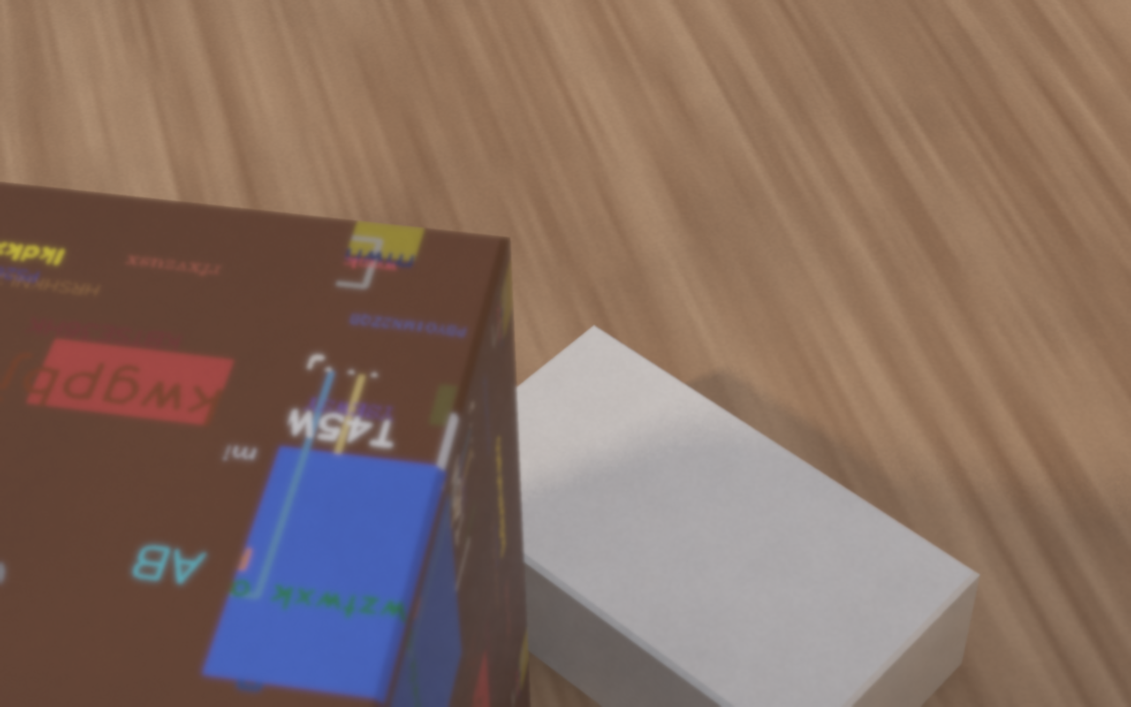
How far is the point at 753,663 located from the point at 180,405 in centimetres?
12.3

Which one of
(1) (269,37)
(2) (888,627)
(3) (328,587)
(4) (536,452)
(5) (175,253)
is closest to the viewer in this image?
(3) (328,587)

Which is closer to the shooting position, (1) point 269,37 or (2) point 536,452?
(2) point 536,452

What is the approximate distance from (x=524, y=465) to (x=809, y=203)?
104 mm

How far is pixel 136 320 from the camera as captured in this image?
22.7 centimetres

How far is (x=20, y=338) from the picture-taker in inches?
8.87

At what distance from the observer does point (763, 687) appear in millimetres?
311

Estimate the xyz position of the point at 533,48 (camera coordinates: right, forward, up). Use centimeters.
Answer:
(-0.7, 45.0, 6.4)

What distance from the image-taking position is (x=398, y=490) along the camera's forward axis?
0.691 ft

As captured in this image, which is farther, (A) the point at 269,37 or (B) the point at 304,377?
(A) the point at 269,37

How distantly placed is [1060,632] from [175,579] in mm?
186

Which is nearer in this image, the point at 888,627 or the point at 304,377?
the point at 304,377

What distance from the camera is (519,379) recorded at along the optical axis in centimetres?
38.6

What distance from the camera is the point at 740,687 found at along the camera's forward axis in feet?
1.02

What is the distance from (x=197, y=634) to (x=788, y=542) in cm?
14.7

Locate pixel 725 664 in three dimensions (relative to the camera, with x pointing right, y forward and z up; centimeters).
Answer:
(2.3, 31.4, -4.5)

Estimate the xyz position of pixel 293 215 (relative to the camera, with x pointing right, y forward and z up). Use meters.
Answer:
(-0.030, 0.238, 0.015)

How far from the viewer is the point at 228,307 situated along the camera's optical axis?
0.23 meters

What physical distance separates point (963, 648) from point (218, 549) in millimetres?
166

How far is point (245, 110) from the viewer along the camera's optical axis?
438mm

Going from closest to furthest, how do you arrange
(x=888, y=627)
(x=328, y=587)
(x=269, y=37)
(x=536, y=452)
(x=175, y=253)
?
(x=328, y=587), (x=175, y=253), (x=888, y=627), (x=536, y=452), (x=269, y=37)

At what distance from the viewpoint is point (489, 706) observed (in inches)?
10.31

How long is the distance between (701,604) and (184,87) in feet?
0.59
